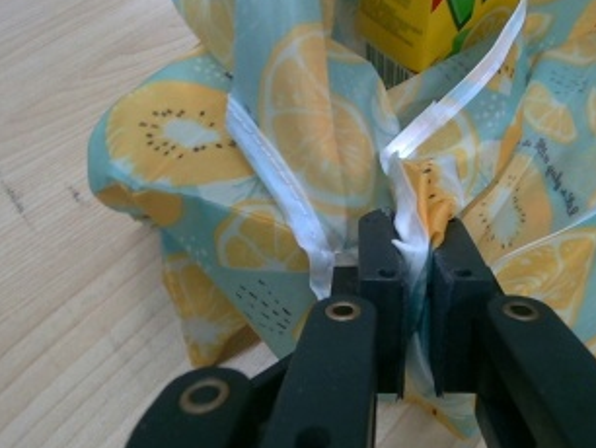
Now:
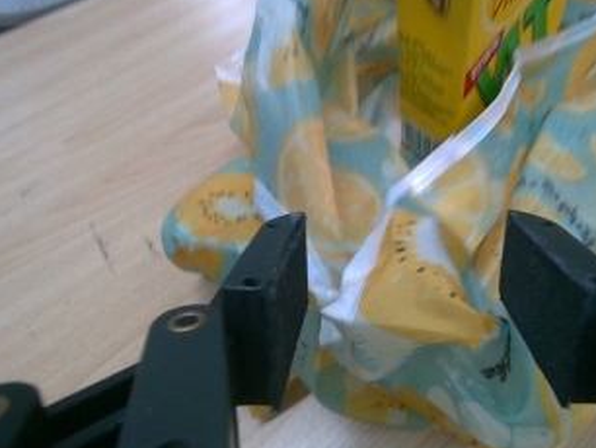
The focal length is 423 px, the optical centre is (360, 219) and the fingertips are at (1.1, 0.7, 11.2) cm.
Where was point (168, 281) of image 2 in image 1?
[102, 234]
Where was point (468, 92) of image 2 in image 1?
[437, 5]
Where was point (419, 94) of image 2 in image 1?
[382, 7]
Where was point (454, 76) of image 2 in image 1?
out of view
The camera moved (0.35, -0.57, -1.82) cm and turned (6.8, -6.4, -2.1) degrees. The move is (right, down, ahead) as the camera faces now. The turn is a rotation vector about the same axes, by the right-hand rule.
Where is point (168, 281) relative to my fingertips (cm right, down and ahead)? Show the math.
In image 1: (102, 234)
Lens distortion: small
With the camera's turn undone = (102, 234) rotated by (-6.8, 6.4, 2.1) degrees = (160, 274)
Disparity in x = 160 − 168 = -8 px, too small to triangulate
Depth ≈ 20.4 cm
Right of the camera = (x − centre x) × depth ÷ focal length = (168 − 360) × 20.4 ÷ 423 = -9.3 cm
Down from the camera = (y − centre y) × depth ÷ focal length = (281 − 219) × 20.4 ÷ 423 = 3.0 cm
Offset = (right, down, depth) − fingertips = (-9.3, 3.0, 20.4) − (1.1, 0.7, 11.2) = (-10.4, 2.3, 9.2) cm
Between the fingers? no
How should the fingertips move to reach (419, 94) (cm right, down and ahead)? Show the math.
In image 1: (382, 7)
Lens distortion: small
With the camera's turn undone = (382, 7) rotated by (-6.8, 6.4, 2.1) degrees = (434, 66)
Disparity in y = 66 − 94 = -28 px
Pixels from centre = 66 − 219 = -153 px
Depth = (focal length × move down − pixels from centre × move ahead) ÷ disparity = (423 × (-0.57) − (-153) × (-1.82)) ÷ (-28) = (-241.11 − 278.46) ÷ (-28) = -519.57 ÷ (-28) = 18.6 cm
Right of the camera = (x − centre x) × depth ÷ focal length = (419 − 360) × 18.6 ÷ 423 = 2.6 cm
Down from the camera = (y − centre y) × depth ÷ focal length = (94 − 219) × 18.6 ÷ 423 = -5.5 cm
Offset = (right, down, depth) − fingertips = (2.6, -5.5, 18.6) − (1.1, 0.7, 11.2) = (1.5, -6.2, 7.4) cm
Between the fingers? no
